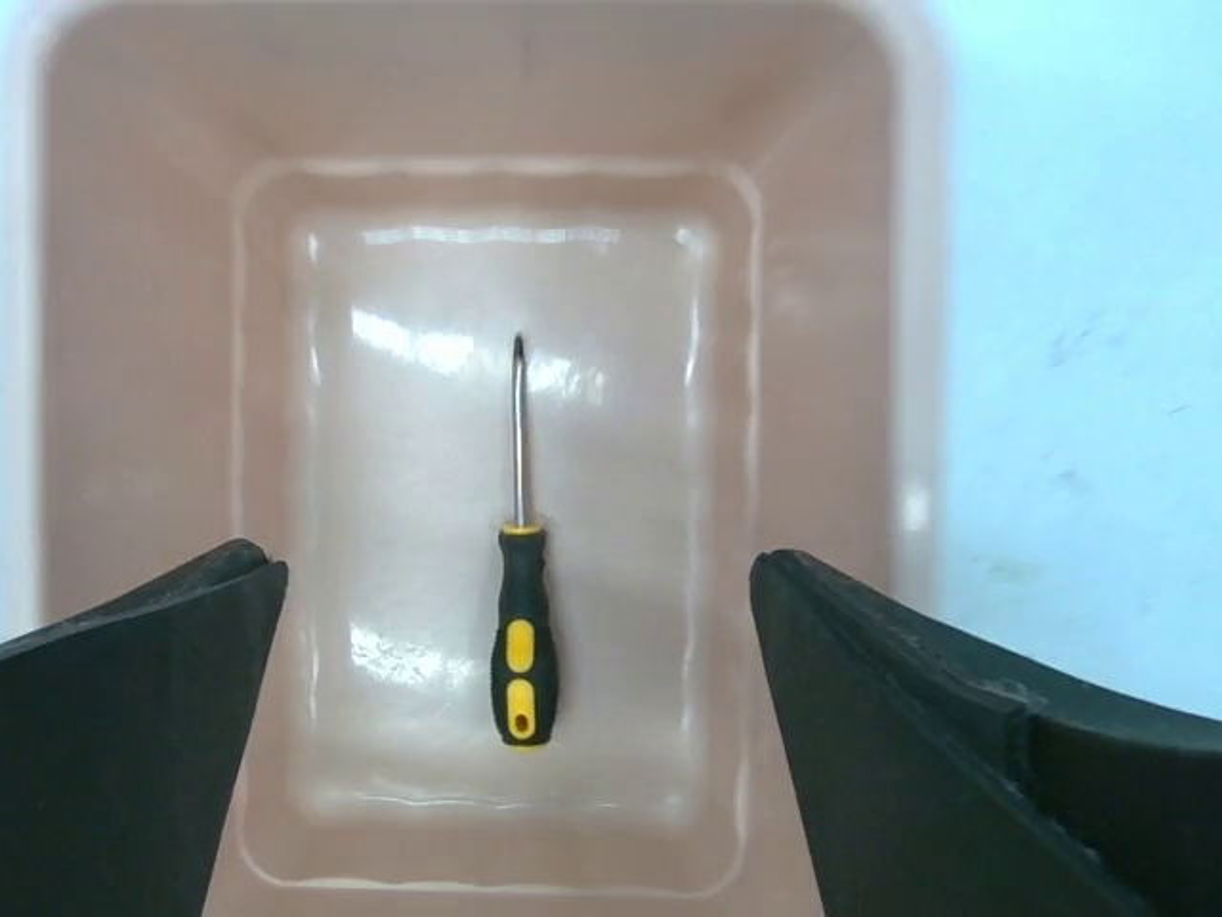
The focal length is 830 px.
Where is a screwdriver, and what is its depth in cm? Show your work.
Position in the image: (526, 648)
Opposite edges: (525, 350), (525, 747)
Span in pixels = 747 - 350 = 397 px
Physical span: about 15.1 cm
Depth = focal length * physical span / span in pixels = 830 * 15.1 / 397 = 31.6 cm
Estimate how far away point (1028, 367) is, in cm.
32.6
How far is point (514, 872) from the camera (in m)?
0.337
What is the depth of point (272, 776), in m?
0.327
